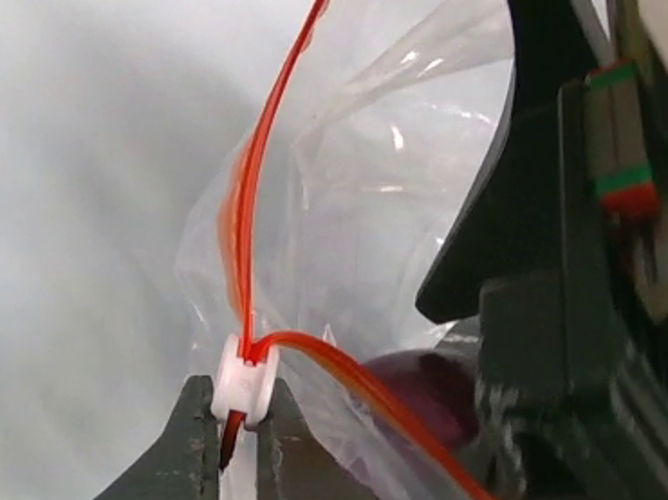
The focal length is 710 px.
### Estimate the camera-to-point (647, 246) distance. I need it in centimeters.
approximately 11.9 cm

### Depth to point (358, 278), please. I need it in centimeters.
approximately 26.9 cm

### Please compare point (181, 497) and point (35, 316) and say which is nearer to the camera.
point (181, 497)

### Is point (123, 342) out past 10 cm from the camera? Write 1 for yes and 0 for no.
1

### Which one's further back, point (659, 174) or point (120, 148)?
point (120, 148)

